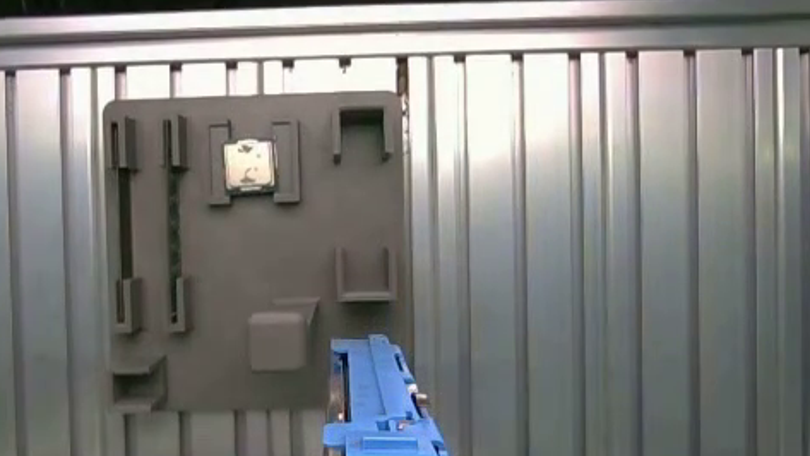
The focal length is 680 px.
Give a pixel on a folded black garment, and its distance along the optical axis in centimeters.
not visible
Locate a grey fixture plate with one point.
column 257, row 246
